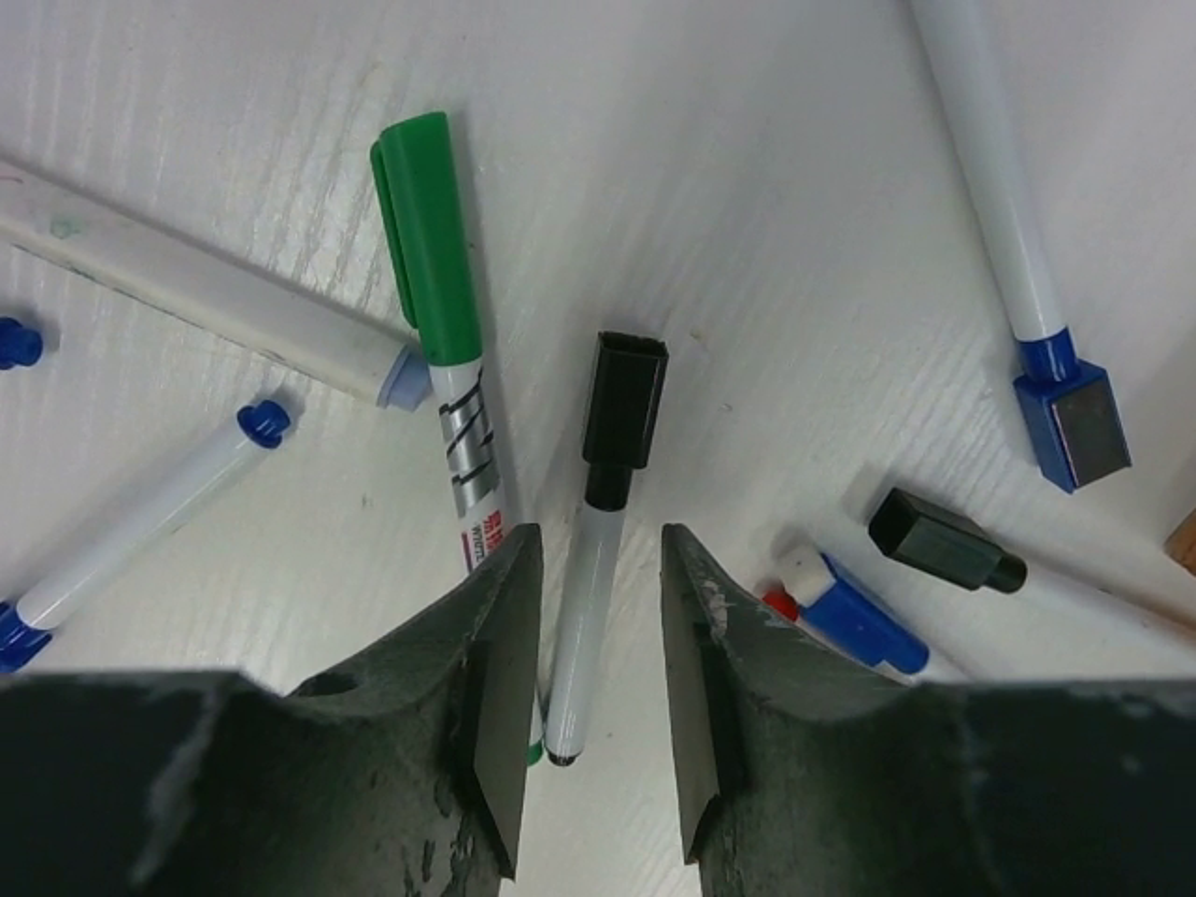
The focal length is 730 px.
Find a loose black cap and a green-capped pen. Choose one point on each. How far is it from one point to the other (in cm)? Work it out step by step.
Loose black cap: at (942, 539), depth: about 14.7 cm
Green-capped pen: at (449, 346), depth: about 12.9 cm
Difference across the image: about 10.3 cm
Depth difference = 14.7 - 12.9 = 1.8 cm
Distance = sqrt(difference across the image^2 + depth difference^2) = sqrt(10.3^2 + 1.8^2) = 10.5 cm
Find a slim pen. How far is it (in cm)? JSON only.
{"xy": [593, 561], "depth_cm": 15.1}
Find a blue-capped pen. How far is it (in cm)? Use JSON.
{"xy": [1008, 215], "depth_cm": 12.8}
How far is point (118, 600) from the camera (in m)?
0.16
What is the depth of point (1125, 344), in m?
0.14
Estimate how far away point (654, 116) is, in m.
0.12
